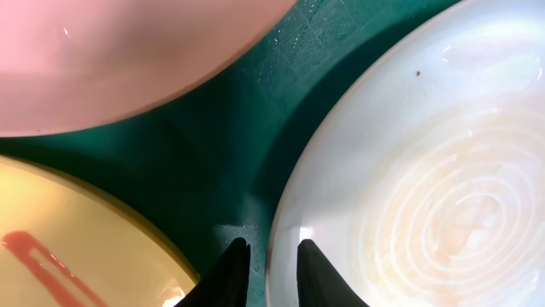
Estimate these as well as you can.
Measured from the camera, pixel (420, 60) is 87 millimeters away.
Measured from the camera, pixel (528, 292) is 136 millimeters away.
Measured from the camera, pixel (406, 240) is 109 millimeters away.
Measured from the camera, pixel (432, 196) is 104 millimeters away.
Measured from the camera, pixel (349, 109) is 90 millimeters away.
Measured from the camera, pixel (100, 199) is 92 millimeters away.
The picture puts pixel (501, 189) at a depth of 109 millimeters.
